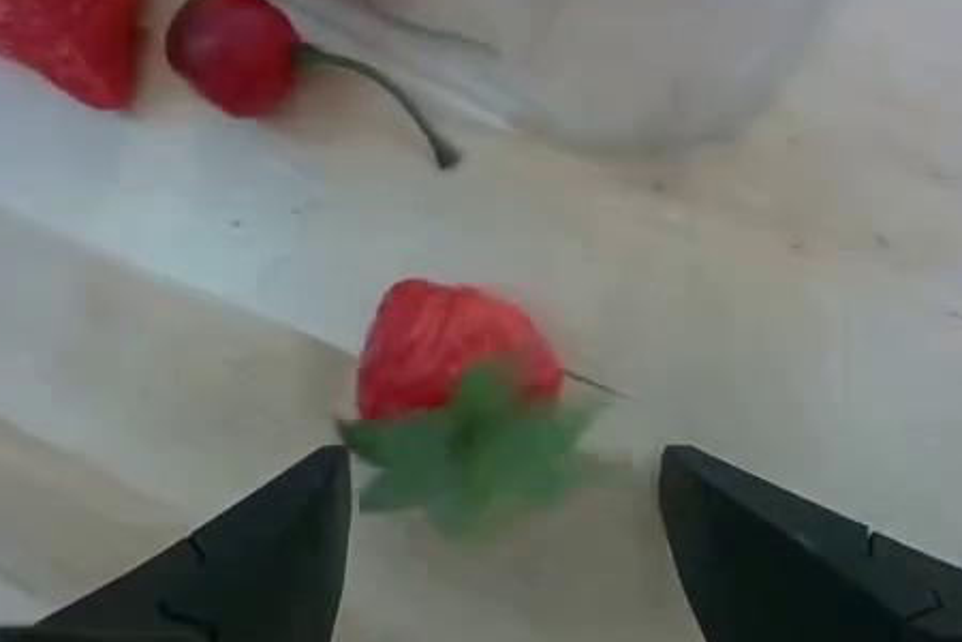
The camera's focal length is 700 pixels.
The gripper is lined up with the red strawberry at pixel 56,20 once it moves nine centimetres left and seven centimetres up.
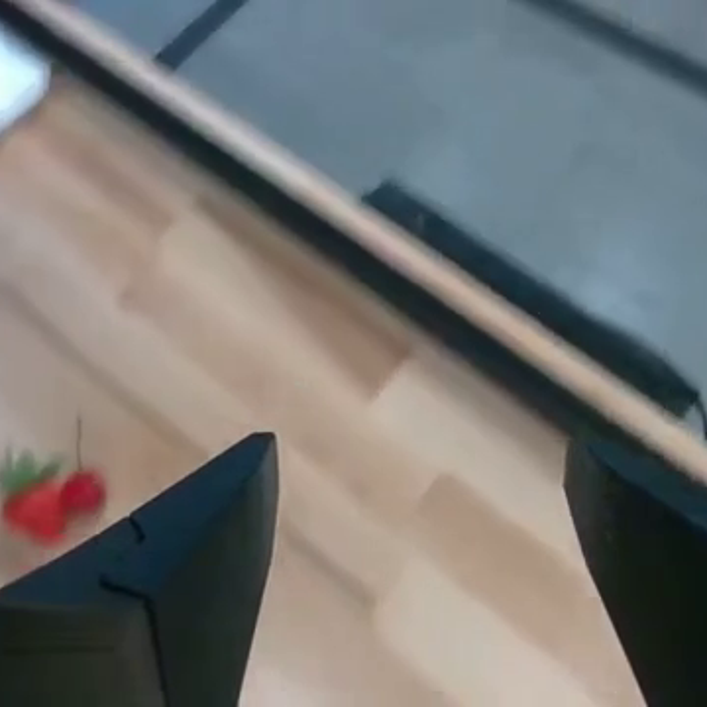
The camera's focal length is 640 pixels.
The gripper is lined up with the red strawberry at pixel 34,513 once it moves eighteen centimetres left and thirteen centimetres down.
